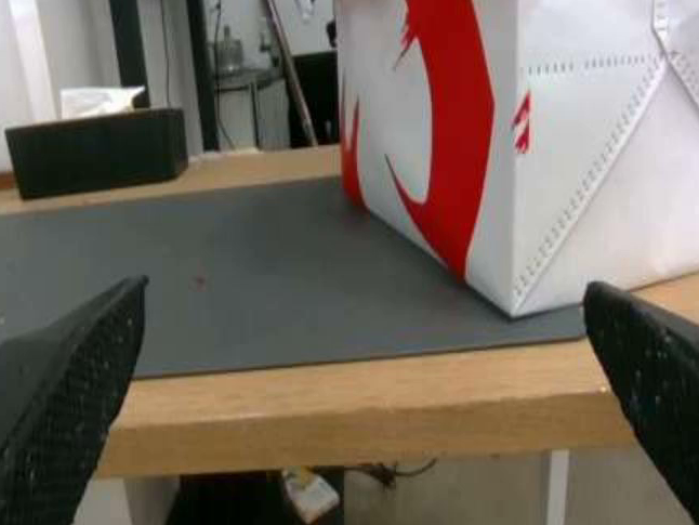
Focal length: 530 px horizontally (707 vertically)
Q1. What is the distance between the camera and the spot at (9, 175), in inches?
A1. approx. 34.3 inches

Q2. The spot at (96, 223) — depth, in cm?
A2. approx. 58.1 centimetres

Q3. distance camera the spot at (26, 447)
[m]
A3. approx. 0.072 metres

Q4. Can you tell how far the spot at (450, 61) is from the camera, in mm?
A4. approx. 360 millimetres

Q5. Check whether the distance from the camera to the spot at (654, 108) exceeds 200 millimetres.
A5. yes

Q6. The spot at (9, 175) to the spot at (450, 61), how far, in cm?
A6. approx. 83.5 centimetres

